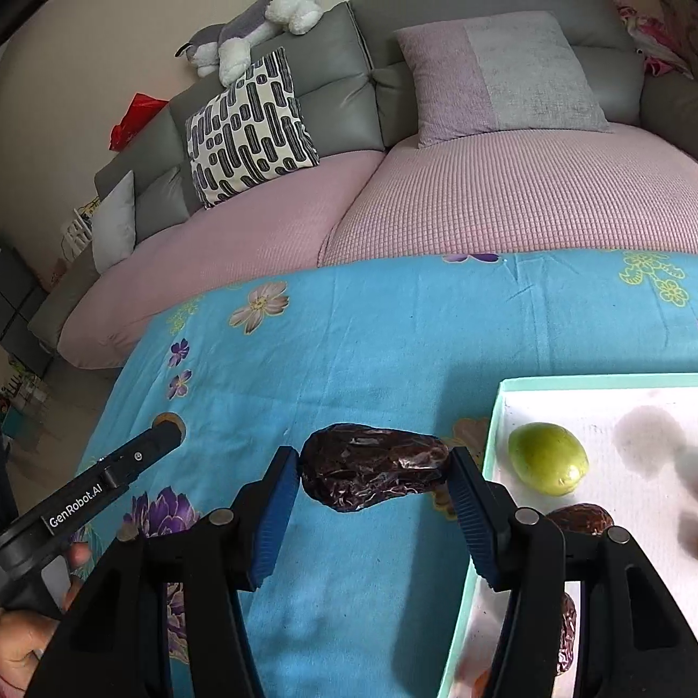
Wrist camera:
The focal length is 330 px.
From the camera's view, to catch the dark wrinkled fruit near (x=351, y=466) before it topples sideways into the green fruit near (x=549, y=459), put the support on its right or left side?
Right
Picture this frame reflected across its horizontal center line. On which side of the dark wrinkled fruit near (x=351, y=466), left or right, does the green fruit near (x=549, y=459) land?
Right
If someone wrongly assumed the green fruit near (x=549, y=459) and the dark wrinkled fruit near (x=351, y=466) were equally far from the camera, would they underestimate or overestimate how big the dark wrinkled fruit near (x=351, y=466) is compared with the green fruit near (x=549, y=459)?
Overestimate
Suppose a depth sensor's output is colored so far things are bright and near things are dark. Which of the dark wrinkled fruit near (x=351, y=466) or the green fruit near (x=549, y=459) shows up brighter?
The green fruit
